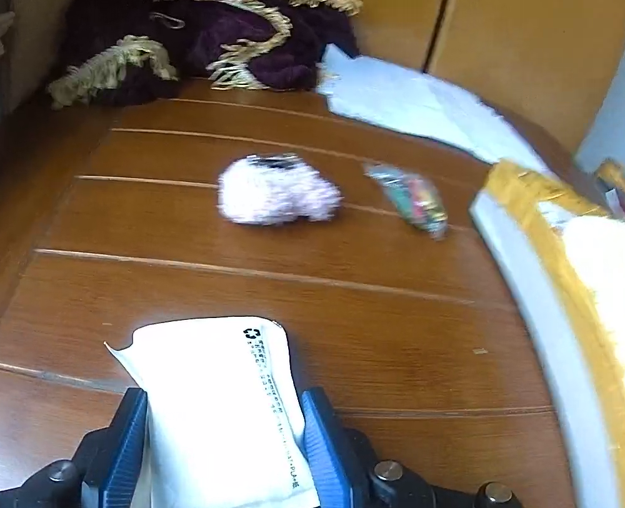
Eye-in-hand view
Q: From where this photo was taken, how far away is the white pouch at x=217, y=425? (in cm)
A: 10.5
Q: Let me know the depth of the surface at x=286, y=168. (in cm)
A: 19.0
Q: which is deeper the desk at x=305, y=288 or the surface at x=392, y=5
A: surface at x=392, y=5
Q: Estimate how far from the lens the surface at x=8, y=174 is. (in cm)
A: 18.5
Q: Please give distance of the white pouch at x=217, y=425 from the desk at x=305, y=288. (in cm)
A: 8.3
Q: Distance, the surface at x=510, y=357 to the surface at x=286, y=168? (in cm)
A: 15.2
